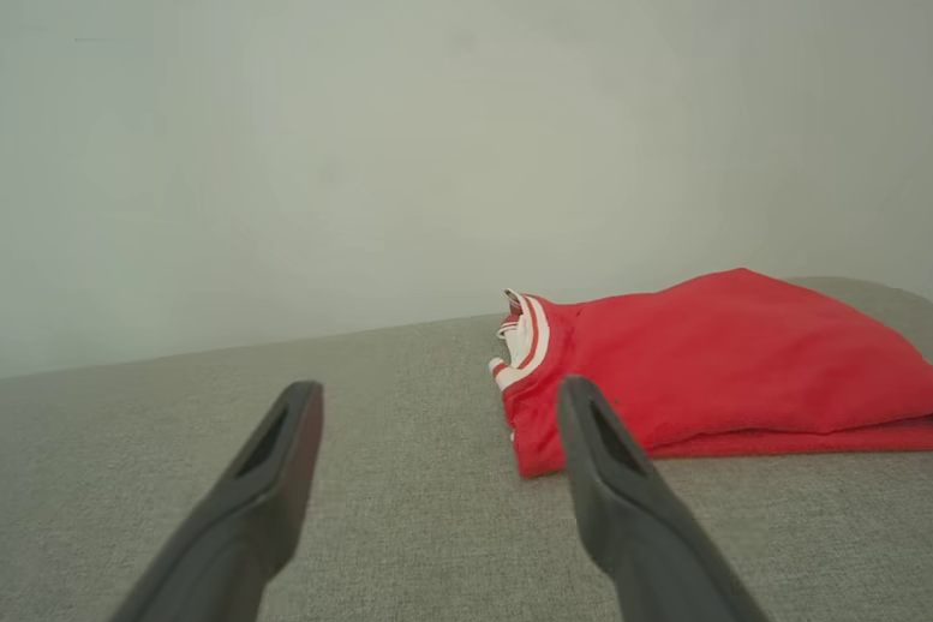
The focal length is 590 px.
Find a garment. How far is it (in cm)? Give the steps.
Pixel: (741, 368)
Edge pixels: (496, 381), (919, 354)
Size in the image = √((919 - 496)² + (381 - 354)²) = 424 px
Real size ≈ 19.9 cm
Depth = focal length × real size / size in the image = 590 × 19.9 / 424 = 27.7 cm
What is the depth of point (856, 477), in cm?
24.3
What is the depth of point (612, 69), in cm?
49.8
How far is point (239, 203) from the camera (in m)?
0.549
